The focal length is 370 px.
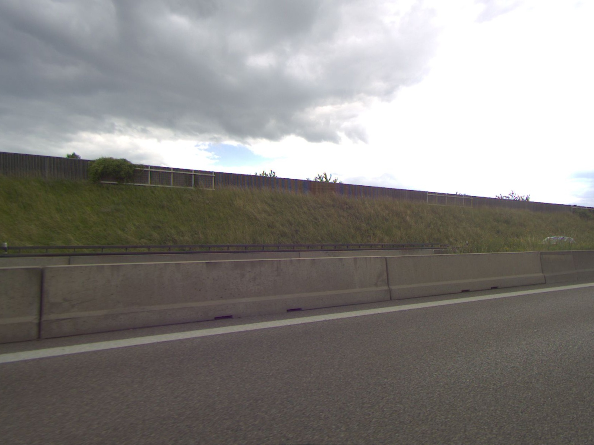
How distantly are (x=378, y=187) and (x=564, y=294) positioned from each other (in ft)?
138

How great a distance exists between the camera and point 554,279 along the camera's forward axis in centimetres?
1059

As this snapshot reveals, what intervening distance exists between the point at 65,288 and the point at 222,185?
33800 millimetres

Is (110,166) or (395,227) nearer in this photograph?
(110,166)

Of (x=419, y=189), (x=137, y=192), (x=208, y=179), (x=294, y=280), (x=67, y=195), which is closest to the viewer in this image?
(x=294, y=280)

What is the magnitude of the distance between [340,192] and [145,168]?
22.7m

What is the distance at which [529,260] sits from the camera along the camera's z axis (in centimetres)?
1042

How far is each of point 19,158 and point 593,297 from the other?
124 ft

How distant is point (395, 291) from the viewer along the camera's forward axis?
25.4 ft

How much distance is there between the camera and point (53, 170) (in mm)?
31915

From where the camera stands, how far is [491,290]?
8.54m

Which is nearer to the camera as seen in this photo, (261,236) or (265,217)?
(261,236)

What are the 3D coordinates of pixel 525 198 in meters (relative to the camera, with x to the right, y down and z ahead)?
(42.52, -4.18, 66.75)

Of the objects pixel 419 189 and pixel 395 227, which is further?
pixel 419 189

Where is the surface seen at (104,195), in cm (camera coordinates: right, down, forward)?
(-1618, -218, 3129)

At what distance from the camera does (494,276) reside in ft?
31.0

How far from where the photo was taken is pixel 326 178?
4541 cm

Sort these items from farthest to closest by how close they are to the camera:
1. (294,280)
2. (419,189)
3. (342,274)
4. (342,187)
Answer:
1. (419,189)
2. (342,187)
3. (342,274)
4. (294,280)

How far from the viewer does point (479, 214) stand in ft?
179

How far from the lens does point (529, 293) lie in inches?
328

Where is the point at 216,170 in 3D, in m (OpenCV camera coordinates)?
(-8.45, -5.28, 38.65)

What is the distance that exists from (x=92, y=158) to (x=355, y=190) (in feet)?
96.8

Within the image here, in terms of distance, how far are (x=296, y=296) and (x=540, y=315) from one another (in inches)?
167
